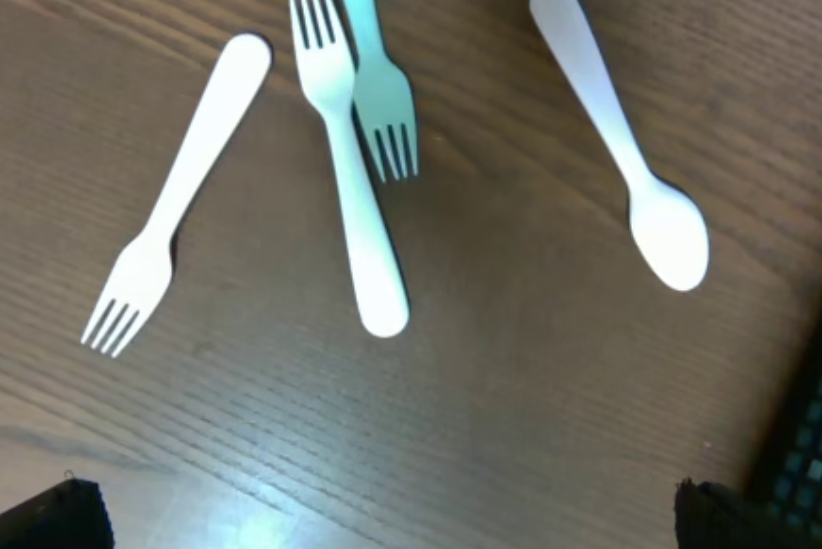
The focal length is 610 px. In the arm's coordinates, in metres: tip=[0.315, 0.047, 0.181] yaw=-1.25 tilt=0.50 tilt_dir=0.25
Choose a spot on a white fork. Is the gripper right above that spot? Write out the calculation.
White fork: at (136, 287)
Spot straight below the gripper: (366, 386)
Offset right in the picture ≈ -0.108 m
Offset up in the picture ≈ 0.044 m
Picture right, in the arm's axes = (cos(yaw), sin(yaw)) = (cos(-1.25), sin(-1.25)) = (0.315, -0.949)
Picture up, in the arm's axes = (-sin(yaw), cos(yaw)) = (0.949, 0.315)
Move = offset right · picture right + offset up · picture up = -0.108 · (0.315, -0.949) + 0.044 · (0.949, 0.315) = (0.008, 0.116) m
Goal = tip + move = (0.315, 0.047) + (0.008, 0.116) = (0.323, 0.163) m
Distance to move = √(0.008² + 0.116²) = 0.116 m
Lined up (within 0.02 m)? 0.116 ≥ 0.02, so no
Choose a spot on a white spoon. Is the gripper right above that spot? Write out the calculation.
White spoon: at (668, 225)
Spot straight below the gripper: (366, 386)
Offset right in the picture ≈ 0.140 m
Offset up in the picture ≈ 0.077 m
Picture right, in the arm's axes = (cos(yaw), sin(yaw)) = (cos(-1.25), sin(-1.25)) = (0.315, -0.949)
Picture up, in the arm's axes = (-sin(yaw), cos(yaw)) = (0.949, 0.315)
Move = offset right · picture right + offset up · picture up = 0.140 · (0.315, -0.949) + 0.077 · (0.949, 0.315) = (0.117, -0.109) m
Goal = tip + move = (0.315, 0.047) + (0.117, -0.109) = (0.432, -0.062) m
Distance to move = √(0.117² + (-0.109)²) = 0.160 m
Lined up (within 0.02 m)? 0.160 ≥ 0.02, so no
